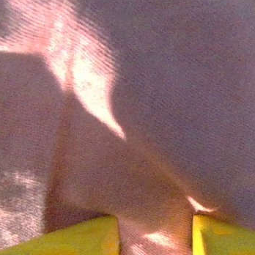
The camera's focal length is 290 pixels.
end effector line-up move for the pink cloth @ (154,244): Right by 0.0 cm; down by 0.4 cm.
